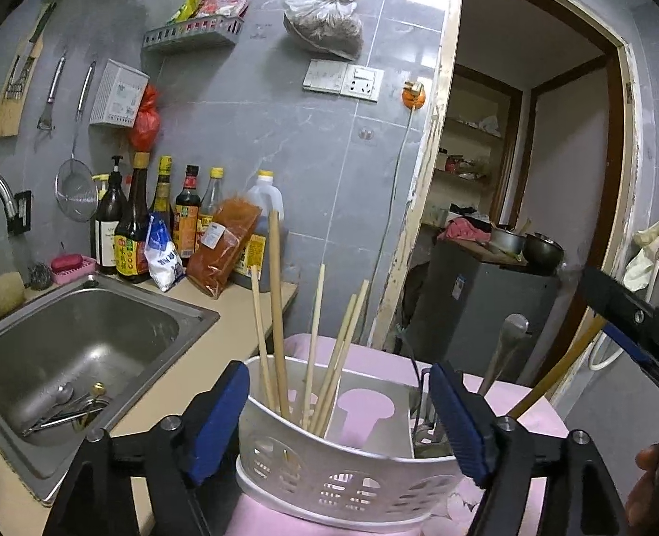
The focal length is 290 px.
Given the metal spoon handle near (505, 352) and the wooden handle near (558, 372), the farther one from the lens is the metal spoon handle.
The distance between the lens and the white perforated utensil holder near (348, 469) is 13.9 cm.
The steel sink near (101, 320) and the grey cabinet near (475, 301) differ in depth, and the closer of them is the steel sink.
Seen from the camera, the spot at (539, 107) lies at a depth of 124.3 cm.
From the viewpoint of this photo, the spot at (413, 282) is 162.1 cm away.
